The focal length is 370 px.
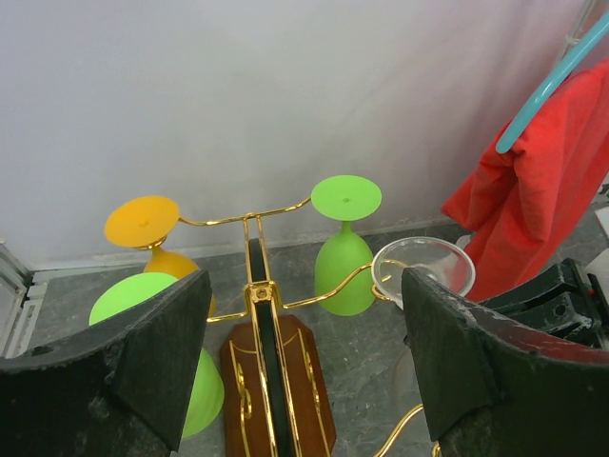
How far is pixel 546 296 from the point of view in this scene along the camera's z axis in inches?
9.89

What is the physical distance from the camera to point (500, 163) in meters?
0.35

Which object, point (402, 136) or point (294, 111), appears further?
point (402, 136)

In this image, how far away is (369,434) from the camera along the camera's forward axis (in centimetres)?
47.6

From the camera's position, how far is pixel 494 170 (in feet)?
1.19

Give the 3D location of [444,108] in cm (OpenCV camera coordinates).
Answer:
(19.0, -16.9, 52.2)

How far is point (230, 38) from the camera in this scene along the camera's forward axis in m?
0.41

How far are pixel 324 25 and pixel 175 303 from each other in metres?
0.40

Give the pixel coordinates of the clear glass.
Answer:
[422,268]

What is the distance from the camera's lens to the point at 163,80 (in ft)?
1.43

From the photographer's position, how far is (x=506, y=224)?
39.2 cm

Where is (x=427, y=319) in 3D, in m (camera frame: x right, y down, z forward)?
(0.037, 0.029, 0.116)

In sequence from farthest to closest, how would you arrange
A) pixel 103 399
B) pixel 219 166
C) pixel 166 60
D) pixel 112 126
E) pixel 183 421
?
pixel 219 166 > pixel 112 126 > pixel 166 60 > pixel 183 421 > pixel 103 399

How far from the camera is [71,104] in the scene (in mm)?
444

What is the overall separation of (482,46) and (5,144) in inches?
24.52

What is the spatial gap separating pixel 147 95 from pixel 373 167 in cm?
33.3

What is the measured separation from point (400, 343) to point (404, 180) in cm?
26.0

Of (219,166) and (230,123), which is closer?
(230,123)
